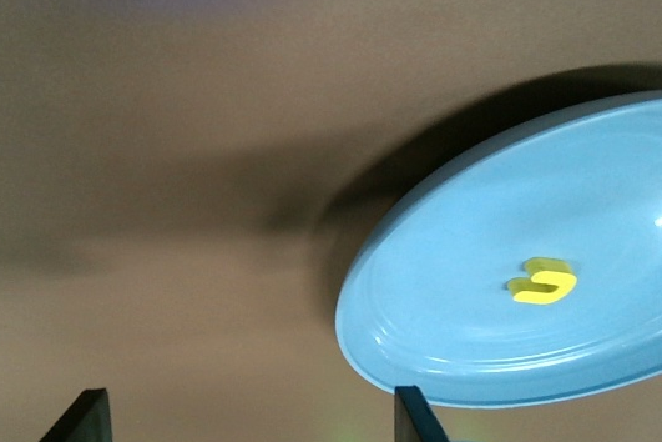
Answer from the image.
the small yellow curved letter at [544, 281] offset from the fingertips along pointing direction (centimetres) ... 5
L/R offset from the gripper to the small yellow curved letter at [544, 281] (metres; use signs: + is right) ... 0.13
